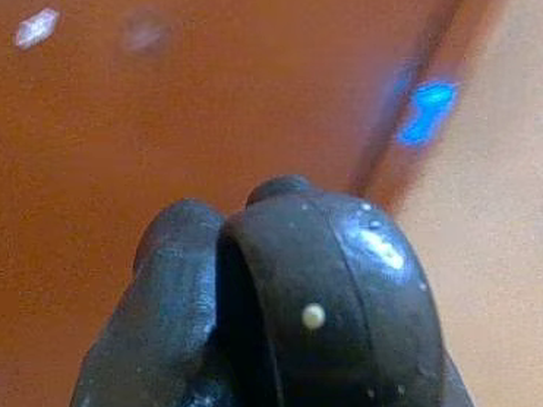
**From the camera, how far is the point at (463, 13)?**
roughly 22.9 inches

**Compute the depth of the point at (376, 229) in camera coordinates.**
roughly 2.6 inches

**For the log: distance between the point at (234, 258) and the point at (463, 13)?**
roughly 22.9 inches

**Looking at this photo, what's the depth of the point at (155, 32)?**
roughly 25.0 inches

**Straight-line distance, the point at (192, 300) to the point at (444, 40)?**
roughly 22.4 inches

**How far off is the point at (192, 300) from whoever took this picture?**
roughly 2.6 inches

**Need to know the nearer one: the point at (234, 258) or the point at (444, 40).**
the point at (234, 258)

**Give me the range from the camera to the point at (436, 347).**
roughly 2.6 inches

